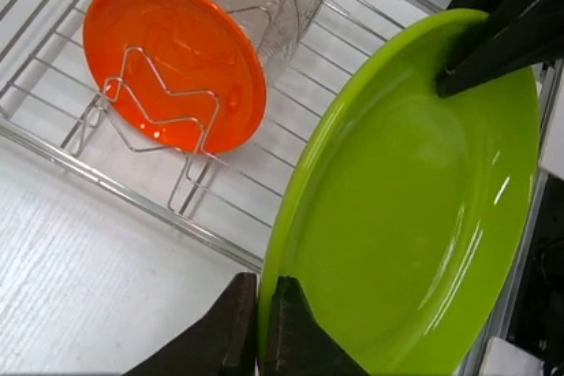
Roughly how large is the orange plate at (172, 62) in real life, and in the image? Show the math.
True size ≈ 15.0 cm
Edge pixels: (90, 3), (257, 128)
Apparent size = sqrt((257 - 90)^2 + (128 - 3)^2) = 209 px
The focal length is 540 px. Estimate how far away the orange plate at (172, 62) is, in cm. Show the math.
Distance = focal length * true size / apparent size = 540 * 15.0 / 209 = 38.8 cm
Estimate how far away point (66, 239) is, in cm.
43.4
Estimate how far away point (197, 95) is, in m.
0.418
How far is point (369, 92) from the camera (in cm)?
14.6
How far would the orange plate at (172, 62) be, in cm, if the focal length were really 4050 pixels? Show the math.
Distance = focal length * true size / apparent size = 4050 * 15.0 / 209 = 290.7 cm
